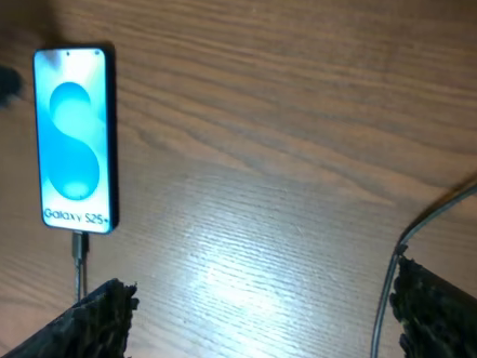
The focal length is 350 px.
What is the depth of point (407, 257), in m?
0.253
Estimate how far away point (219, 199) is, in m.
0.283
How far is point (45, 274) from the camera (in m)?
0.335
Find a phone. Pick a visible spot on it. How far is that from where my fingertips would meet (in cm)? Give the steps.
Where the fingertips would meet: at (249, 301), depth: about 9.5 cm
Phone: at (74, 69), depth: about 28.5 cm
Forward = object depth - fingertip depth = 28.5 - 9.5 = 19.0 cm
Right of the fingertips: about -14.3 cm
Down from the fingertips: about -11.9 cm
Total distance = sqrt(forward^2 + right^2 + down^2) = sqrt(19.0^2 + (-14.3)^2 + (-11.9)^2) = 26.6 cm
